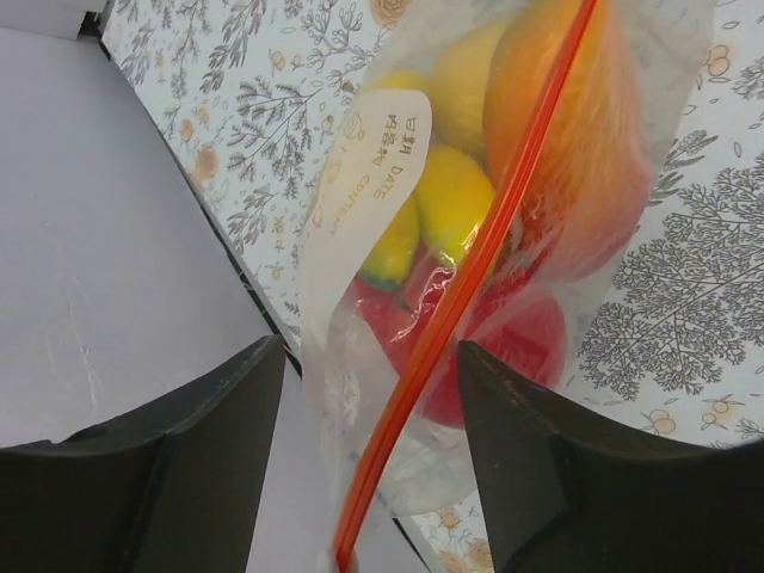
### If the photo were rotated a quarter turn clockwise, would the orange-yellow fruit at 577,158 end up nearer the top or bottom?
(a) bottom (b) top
(a) bottom

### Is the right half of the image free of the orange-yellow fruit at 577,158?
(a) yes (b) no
(b) no

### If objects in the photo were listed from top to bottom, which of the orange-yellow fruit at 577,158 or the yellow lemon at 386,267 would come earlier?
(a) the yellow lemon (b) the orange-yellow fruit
(b) the orange-yellow fruit

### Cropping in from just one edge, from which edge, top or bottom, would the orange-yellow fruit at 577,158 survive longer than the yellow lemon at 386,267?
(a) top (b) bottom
(b) bottom

